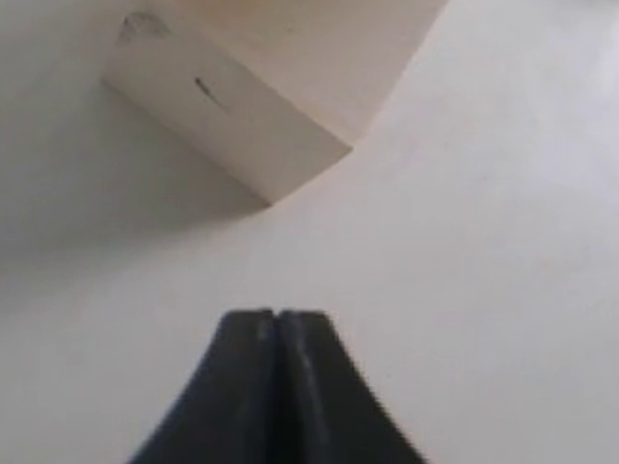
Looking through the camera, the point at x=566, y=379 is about thirty-eight centimetres away.
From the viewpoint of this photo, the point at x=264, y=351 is ten centimetres away.
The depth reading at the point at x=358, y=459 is eight centimetres.
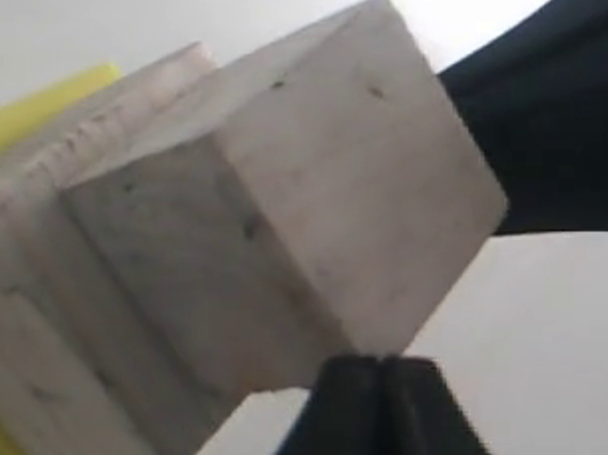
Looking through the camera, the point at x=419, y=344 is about forty-five centimetres away.
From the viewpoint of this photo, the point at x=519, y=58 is sixteen centimetres away.
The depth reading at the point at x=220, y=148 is eleven centimetres.
